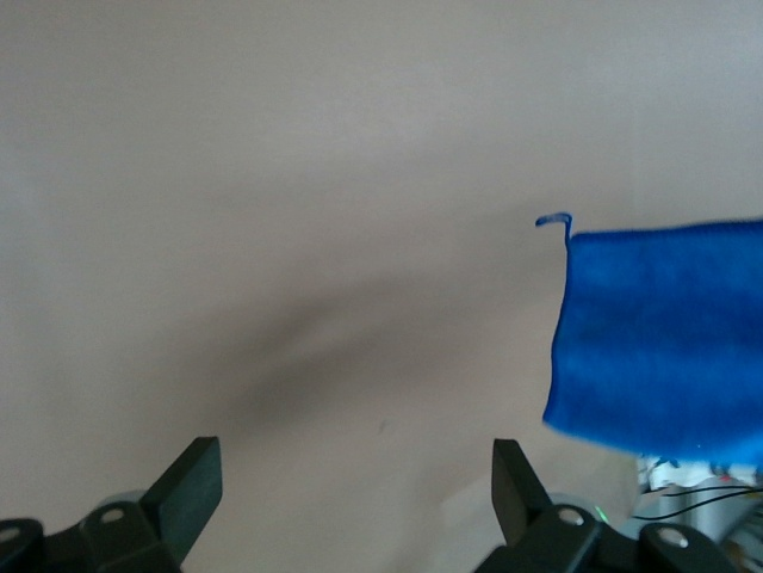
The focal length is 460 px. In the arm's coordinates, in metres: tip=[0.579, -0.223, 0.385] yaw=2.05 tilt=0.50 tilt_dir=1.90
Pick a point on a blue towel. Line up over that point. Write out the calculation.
Blue towel: at (658, 349)
Spot straight below the gripper: (206, 301)
Error right in the image: about 0.212 m
Error up in the image: about 0.006 m (measured in the arm's xy plane; from this camera angle, the point appears below the landing spot)
Image right, in the arm's axes = (cos(yaw), sin(yaw)) = (cos(2.05), sin(2.05)) = (-0.461, 0.887)
Image up, in the arm's axes = (-sin(yaw), cos(yaw)) = (-0.887, -0.461)
Move = error right * image right + error up * image up = 0.212 * (-0.461, 0.887) + 0.006 * (-0.887, -0.461) = (-0.103, 0.185) m
Goal = tip + move = (0.579, -0.223) + (-0.103, 0.185) = (0.476, -0.038) m
Length of the move = sqrt((-0.103)^2 + 0.185^2) = 0.212 m
Lined up already (within 0.02 m)? 0.212 >= 0.02, so no
